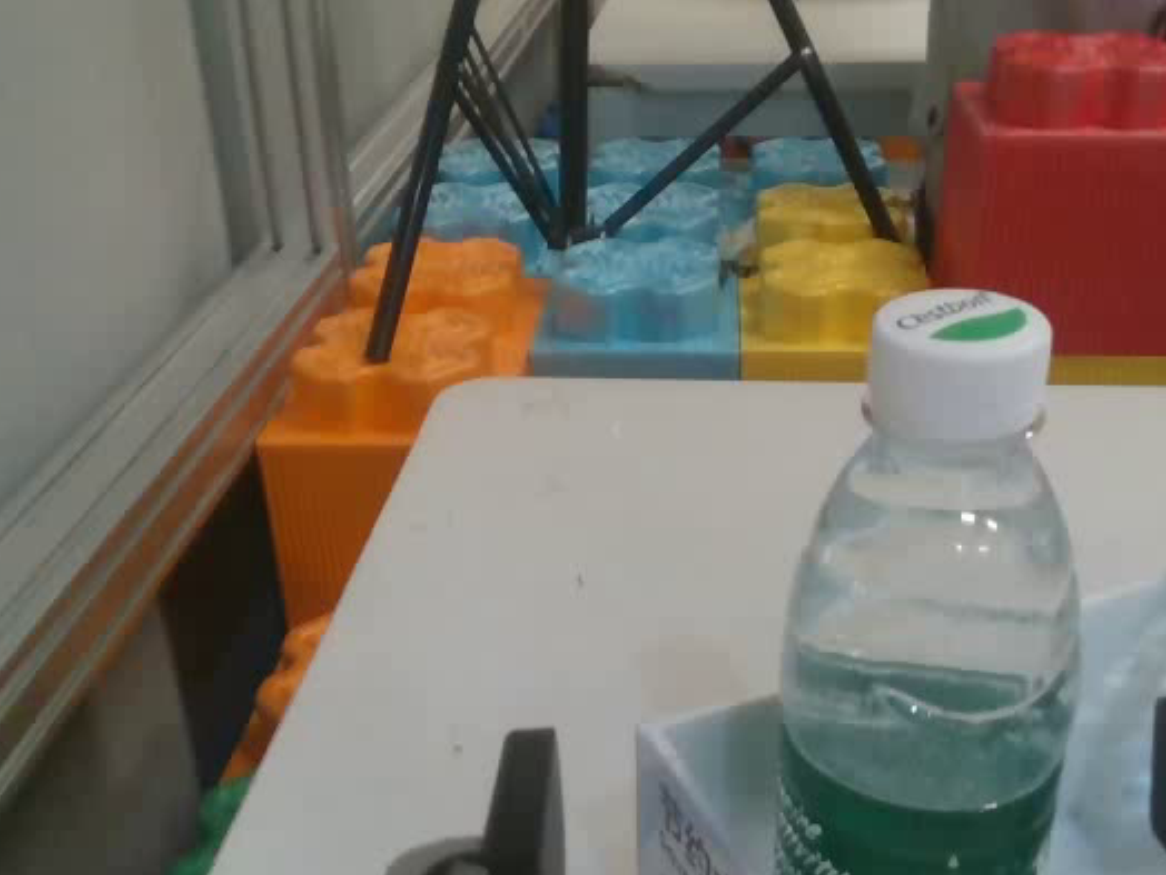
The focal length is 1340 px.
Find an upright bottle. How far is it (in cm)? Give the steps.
Pixel: (929, 729)
Opposite edges: (786, 620), (1079, 641)
Span in the image = √((1079 − 786)² + (641 − 620)²) = 294 px
True span ≈ 5.7 cm
Depth = focal length × true span / span in the image = 1340 × 5.7 / 294 = 26.0 cm
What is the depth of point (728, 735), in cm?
32.1
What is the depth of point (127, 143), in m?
0.82
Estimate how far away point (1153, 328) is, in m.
0.90
